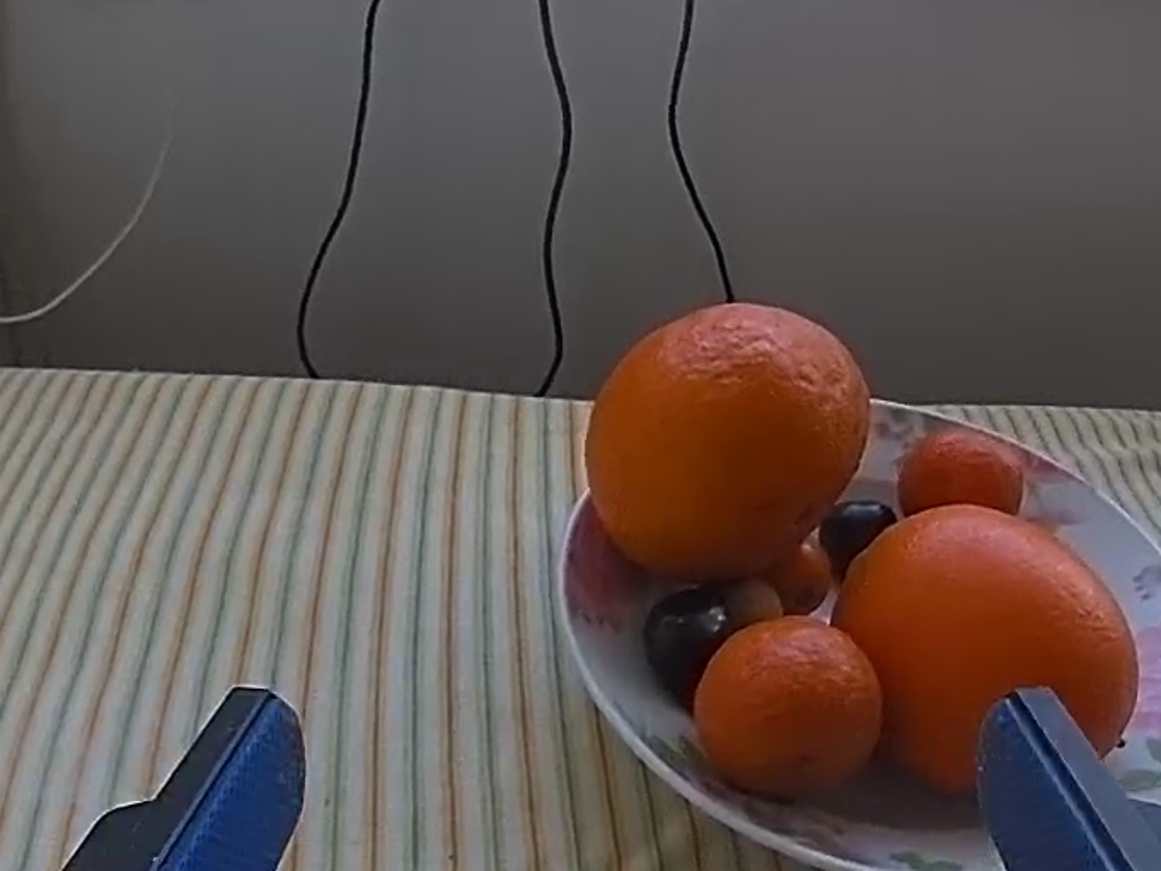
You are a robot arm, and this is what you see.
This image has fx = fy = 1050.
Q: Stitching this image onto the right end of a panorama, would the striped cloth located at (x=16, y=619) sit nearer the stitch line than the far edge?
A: Yes
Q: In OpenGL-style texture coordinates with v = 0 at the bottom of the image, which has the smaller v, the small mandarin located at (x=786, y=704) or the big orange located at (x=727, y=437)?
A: The small mandarin
